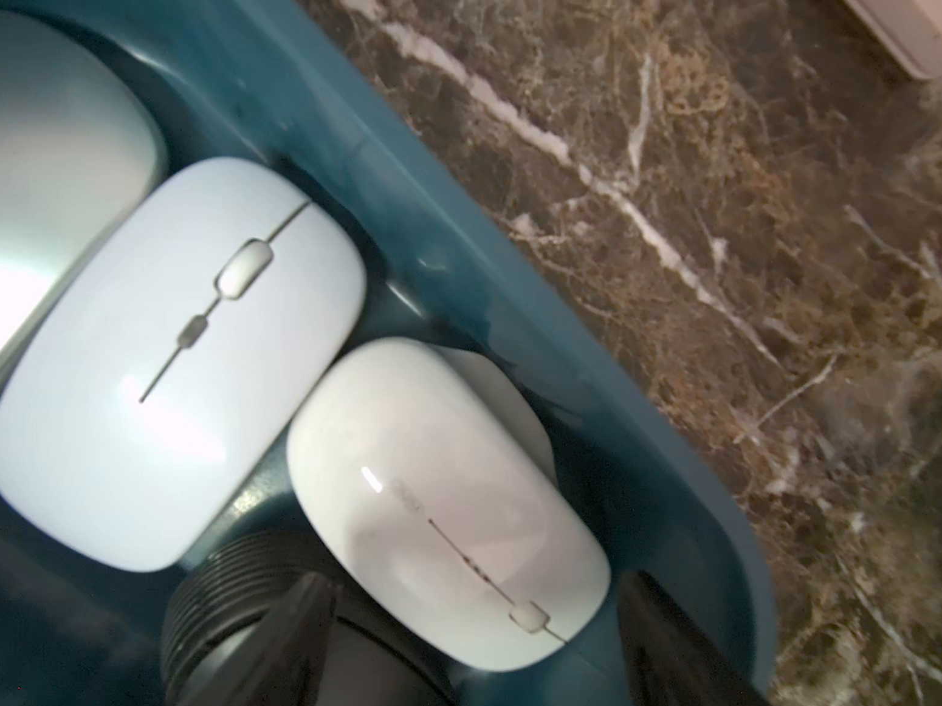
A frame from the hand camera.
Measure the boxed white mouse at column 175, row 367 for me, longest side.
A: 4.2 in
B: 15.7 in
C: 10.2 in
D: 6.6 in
A
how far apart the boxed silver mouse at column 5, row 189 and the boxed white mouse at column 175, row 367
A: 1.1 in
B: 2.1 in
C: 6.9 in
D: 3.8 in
B
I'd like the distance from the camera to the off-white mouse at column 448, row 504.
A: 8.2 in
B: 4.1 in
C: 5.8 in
B
